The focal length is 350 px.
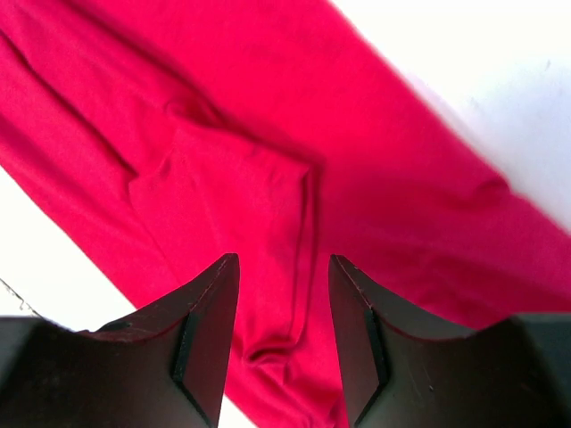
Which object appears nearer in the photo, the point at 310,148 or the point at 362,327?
the point at 362,327

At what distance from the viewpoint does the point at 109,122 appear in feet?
0.65

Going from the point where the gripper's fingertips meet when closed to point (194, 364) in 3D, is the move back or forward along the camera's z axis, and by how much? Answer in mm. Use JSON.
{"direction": "back", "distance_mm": 67}

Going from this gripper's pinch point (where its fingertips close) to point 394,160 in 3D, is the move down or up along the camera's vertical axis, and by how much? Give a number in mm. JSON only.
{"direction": "up", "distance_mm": 42}

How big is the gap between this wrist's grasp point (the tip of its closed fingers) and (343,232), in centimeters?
3.8

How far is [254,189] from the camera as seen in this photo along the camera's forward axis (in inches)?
6.87

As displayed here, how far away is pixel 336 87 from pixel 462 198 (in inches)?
2.70

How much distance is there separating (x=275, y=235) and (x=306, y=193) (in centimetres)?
3.2

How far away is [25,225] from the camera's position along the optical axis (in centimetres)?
28.6

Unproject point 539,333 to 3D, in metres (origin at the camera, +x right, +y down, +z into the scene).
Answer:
(0.024, 0.011, 0.032)

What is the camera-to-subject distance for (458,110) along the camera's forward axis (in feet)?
0.43

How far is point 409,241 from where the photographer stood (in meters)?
0.16

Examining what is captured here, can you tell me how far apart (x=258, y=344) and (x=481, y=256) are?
0.14m

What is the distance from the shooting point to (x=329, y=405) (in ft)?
0.76

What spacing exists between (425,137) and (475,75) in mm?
27

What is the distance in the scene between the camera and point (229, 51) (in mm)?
152

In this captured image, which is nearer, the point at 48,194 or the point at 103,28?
the point at 103,28

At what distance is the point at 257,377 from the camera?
9.26 inches

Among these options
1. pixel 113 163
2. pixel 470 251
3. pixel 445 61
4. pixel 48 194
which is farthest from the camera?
pixel 48 194

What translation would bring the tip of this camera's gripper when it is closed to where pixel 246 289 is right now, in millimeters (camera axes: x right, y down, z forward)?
(-21, 25, 61)

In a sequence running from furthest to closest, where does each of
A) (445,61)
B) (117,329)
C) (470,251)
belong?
(470,251)
(445,61)
(117,329)

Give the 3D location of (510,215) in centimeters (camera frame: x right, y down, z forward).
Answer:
(9.1, 0.1, 13.9)

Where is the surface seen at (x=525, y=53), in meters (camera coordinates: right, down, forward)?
(0.082, -0.054, 0.117)

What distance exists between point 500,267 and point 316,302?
0.09 meters

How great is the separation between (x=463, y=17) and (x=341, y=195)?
8.2cm

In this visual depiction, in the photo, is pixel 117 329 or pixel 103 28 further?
pixel 103 28

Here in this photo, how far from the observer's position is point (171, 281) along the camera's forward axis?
0.23m
